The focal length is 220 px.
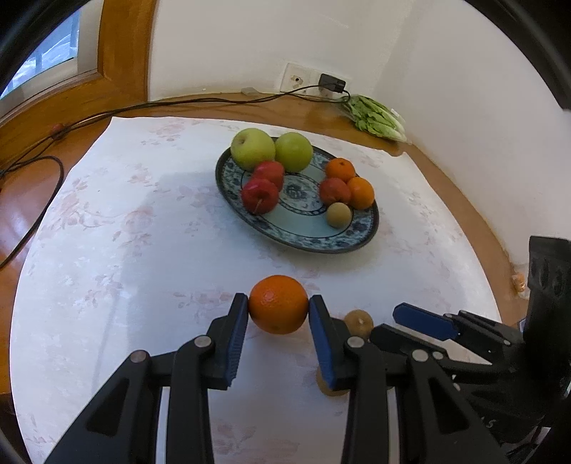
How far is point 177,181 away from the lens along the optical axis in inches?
7.65

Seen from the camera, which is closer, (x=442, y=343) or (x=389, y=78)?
(x=442, y=343)

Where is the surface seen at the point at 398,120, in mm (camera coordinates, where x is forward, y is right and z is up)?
(474, 343, 349)

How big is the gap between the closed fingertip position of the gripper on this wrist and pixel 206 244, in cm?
7.2

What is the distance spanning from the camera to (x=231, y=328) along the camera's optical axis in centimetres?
8.7

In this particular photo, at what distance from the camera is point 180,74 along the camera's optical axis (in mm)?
310

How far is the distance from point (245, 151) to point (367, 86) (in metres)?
0.71

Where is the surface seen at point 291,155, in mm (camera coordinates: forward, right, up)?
(217, 16, 94)

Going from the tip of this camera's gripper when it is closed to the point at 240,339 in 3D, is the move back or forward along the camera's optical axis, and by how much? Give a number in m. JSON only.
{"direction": "back", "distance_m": 0.037}

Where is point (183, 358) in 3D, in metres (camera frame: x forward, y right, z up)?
(0.067, -0.034, -0.042)

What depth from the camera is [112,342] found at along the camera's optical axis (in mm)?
100

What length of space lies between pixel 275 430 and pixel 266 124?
401 mm

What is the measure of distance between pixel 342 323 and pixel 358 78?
30.81 inches

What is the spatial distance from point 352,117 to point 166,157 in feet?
1.50

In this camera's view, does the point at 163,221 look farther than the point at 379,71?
No

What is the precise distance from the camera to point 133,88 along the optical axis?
0.26m

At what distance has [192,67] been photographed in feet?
1.02

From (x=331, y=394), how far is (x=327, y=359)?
62mm

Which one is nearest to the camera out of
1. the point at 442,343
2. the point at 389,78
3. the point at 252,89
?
the point at 442,343

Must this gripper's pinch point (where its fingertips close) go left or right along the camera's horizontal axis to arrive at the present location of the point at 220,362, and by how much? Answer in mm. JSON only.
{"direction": "left", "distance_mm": 21}

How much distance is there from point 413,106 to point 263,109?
55.3 cm

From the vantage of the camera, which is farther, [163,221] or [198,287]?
[163,221]

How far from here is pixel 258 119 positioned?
345mm

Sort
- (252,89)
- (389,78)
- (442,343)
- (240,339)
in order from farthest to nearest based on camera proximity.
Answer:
(389,78) > (252,89) > (442,343) > (240,339)

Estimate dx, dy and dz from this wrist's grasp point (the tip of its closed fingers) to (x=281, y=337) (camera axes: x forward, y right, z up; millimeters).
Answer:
(6, 3, -28)

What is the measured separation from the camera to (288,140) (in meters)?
0.21

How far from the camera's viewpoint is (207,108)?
0.33 meters
